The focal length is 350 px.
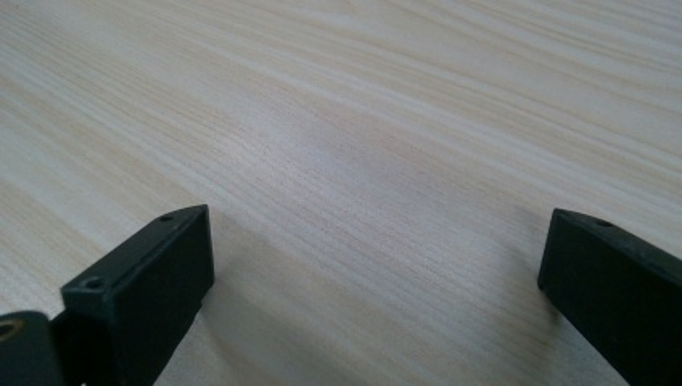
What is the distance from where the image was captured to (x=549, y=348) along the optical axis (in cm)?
9.2

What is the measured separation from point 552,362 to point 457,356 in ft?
0.081

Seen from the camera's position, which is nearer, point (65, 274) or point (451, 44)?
point (65, 274)

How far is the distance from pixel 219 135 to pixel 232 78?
27 mm

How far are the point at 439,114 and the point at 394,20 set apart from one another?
0.052m

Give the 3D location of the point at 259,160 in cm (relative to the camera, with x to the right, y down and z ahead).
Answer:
(-2.7, -1.1, 11.8)

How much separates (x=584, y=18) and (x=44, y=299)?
0.219 metres

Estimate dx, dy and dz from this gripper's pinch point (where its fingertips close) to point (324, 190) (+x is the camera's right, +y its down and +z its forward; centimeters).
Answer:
(-1.4, -0.7, 0.0)

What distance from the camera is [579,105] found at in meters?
0.126

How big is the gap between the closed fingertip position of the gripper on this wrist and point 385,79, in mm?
54

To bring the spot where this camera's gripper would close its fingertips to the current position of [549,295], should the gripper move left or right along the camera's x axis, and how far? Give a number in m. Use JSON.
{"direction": "right", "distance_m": 0.044}

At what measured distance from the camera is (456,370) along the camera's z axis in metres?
0.090

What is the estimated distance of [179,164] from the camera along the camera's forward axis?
117 millimetres

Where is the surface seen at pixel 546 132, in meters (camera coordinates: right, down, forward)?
(0.072, -0.021, 0.122)

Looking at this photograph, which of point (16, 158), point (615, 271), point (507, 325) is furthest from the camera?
point (16, 158)

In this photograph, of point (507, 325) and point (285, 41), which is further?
point (285, 41)

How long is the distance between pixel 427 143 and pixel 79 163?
11.8cm

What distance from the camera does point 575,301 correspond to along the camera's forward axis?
7.5 cm

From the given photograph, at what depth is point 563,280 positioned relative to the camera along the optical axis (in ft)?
0.256

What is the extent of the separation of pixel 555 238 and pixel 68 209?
0.139 meters

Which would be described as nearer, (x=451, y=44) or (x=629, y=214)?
(x=629, y=214)

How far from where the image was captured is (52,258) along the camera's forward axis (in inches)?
4.06

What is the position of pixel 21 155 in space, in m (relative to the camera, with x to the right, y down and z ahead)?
(-0.110, -0.013, 0.119)

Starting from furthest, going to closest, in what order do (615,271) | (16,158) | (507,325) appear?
(16,158)
(507,325)
(615,271)

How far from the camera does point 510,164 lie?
4.57 inches

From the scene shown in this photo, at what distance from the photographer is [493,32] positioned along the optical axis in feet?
0.470

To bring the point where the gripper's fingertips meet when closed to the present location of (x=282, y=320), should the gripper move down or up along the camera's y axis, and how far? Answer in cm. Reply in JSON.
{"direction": "down", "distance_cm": 2.9}
